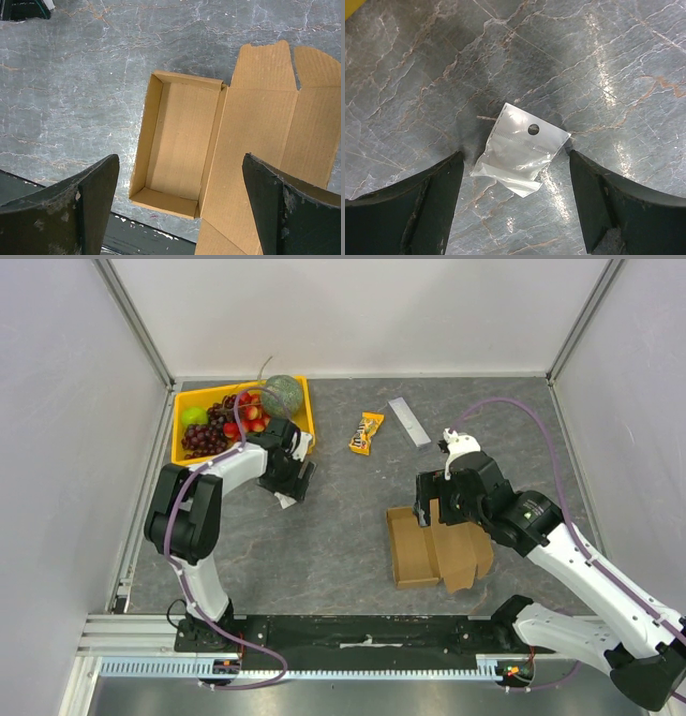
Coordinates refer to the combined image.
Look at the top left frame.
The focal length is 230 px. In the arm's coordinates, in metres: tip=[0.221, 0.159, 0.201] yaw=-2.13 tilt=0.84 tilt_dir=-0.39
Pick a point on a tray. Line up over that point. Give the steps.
Tray: pixel (179, 146)
Where the gripper would land: (203, 137)
Offset right in the image ≈ -0.037 m
Offset up in the image ≈ -0.014 m
Image right, in the arm's axes = (cos(yaw), sin(yaw)) = (cos(-2.13), sin(-2.13)) = (-0.531, -0.848)
Image up, in the arm's axes = (-sin(yaw), cos(yaw)) = (0.848, -0.531)
Move = offset right × image right + offset up × image up = -0.037 × (-0.531, -0.848) + (-0.014) × (0.848, -0.531) = (0.008, 0.039) m
New position = tip + move = (0.221, 0.159) + (0.008, 0.039) = (0.229, 0.198) m
Distance to move = √(0.008² + 0.039²) = 0.040 m
Lined up before moving (within 0.02 m)? 0.040 ≥ 0.02, so no
